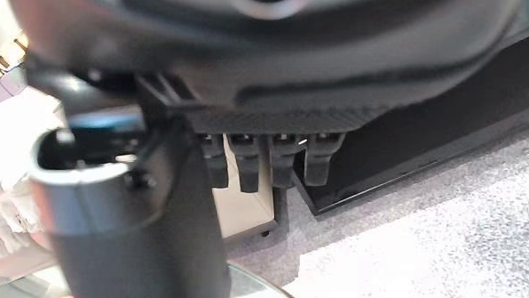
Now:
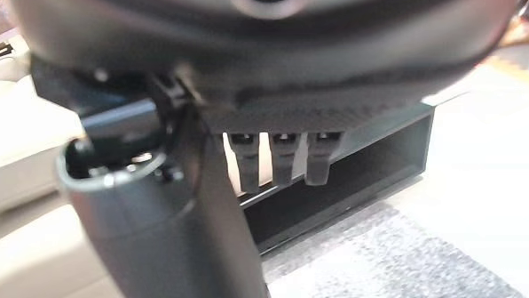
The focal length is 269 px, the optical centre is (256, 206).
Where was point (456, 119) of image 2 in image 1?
out of view
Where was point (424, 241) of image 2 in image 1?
out of view
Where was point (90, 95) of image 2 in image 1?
on the gripper
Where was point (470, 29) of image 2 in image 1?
on the gripper
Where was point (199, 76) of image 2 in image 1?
on the gripper
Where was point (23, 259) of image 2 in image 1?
hidden
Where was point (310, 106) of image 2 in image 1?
on the gripper
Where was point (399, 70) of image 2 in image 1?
on the gripper
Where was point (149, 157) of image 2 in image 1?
moved
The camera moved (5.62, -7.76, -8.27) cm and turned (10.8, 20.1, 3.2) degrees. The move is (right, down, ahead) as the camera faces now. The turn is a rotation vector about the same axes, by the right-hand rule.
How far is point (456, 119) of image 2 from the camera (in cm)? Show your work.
In image 1: out of view, so can't triangulate
Depth by eye ≈ 81.7 cm
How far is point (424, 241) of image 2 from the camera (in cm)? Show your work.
In image 1: out of view, so can't triangulate
Depth by eye ≈ 57.4 cm
